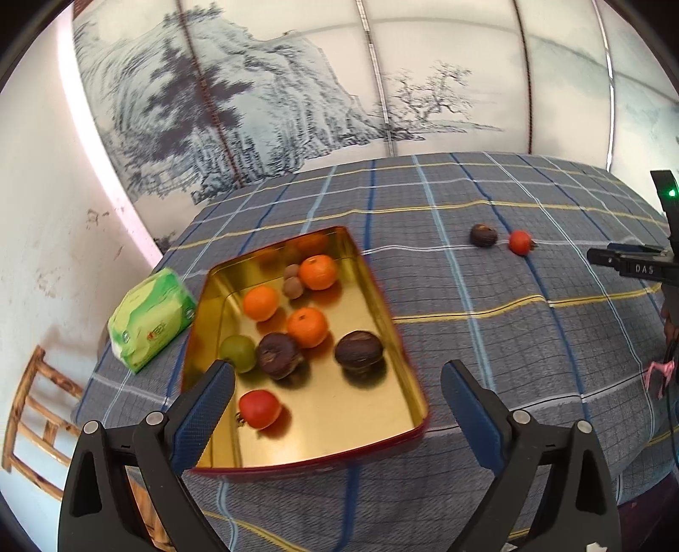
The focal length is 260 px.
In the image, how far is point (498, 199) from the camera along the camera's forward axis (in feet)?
1.212

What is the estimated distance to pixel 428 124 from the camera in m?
0.641

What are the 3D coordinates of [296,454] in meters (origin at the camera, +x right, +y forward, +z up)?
(-0.032, 0.170, -0.127)

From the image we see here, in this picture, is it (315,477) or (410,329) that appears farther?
(410,329)

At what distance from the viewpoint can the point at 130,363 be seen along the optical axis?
244 millimetres

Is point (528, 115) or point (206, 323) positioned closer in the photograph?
point (206, 323)

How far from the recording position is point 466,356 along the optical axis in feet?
0.654

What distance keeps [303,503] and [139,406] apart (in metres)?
0.220

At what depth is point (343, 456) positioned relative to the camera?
0.125 meters

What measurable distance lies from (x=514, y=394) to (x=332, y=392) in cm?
15.0

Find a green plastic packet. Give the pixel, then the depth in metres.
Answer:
[148,322], 0.255 metres

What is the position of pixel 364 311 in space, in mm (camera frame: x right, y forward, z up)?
(27, 262, -23)

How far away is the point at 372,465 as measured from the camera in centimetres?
15.4

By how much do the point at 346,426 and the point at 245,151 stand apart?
799mm

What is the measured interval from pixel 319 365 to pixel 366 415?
0.064 m

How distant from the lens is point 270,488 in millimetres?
151

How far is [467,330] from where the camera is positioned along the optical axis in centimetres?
21.6

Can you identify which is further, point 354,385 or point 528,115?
point 528,115
